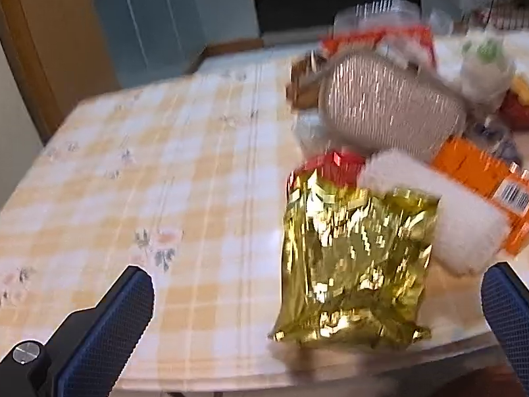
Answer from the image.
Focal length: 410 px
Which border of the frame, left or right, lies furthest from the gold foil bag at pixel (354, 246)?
left
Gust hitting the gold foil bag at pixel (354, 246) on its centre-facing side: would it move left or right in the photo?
right
